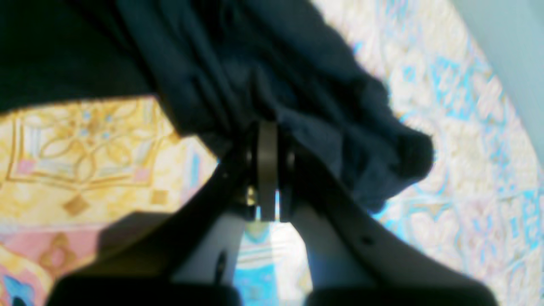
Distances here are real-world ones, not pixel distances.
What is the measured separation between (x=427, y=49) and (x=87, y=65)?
322 millimetres

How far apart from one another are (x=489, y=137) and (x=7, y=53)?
435mm

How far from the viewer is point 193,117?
0.118m

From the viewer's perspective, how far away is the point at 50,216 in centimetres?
9.2

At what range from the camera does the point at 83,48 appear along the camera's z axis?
0.110 metres

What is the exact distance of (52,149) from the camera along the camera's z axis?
0.097m

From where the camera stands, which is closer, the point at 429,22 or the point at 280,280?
the point at 280,280

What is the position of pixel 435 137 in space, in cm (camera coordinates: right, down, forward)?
(16.5, -1.6, 23.3)

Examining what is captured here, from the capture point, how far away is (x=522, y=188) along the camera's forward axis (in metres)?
0.304

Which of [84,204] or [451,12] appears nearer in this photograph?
[84,204]

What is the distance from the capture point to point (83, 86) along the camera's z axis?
0.107 metres

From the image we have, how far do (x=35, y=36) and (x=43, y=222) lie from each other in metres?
0.081

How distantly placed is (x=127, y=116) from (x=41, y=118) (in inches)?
1.25

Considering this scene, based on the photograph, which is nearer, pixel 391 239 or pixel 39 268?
pixel 391 239

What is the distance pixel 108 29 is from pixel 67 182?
7.6 cm

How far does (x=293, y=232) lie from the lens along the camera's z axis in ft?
0.451

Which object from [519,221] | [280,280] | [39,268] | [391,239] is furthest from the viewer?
[519,221]

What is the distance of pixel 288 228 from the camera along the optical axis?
0.449 ft

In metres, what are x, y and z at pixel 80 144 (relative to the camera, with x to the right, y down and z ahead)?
(-0.085, -0.004, 0.102)

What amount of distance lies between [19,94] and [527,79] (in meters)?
0.533

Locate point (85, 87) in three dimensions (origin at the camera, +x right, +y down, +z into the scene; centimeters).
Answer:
(-8.7, -3.1, 10.8)

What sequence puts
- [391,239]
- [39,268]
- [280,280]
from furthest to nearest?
[280,280] → [39,268] → [391,239]

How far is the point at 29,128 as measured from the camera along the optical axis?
0.095 meters
